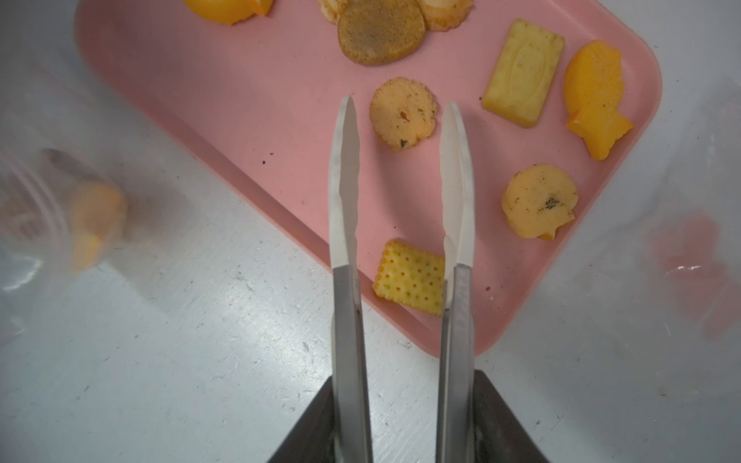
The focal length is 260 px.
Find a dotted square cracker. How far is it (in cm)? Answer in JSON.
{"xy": [411, 276], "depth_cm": 15.4}
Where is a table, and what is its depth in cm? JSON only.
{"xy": [161, 320], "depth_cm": 16.0}
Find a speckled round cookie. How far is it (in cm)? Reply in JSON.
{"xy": [402, 113], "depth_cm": 16.6}
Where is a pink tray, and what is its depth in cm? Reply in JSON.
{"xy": [240, 100], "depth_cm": 16.7}
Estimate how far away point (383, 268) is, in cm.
15.4
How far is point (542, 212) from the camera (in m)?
0.158
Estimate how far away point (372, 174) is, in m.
0.168
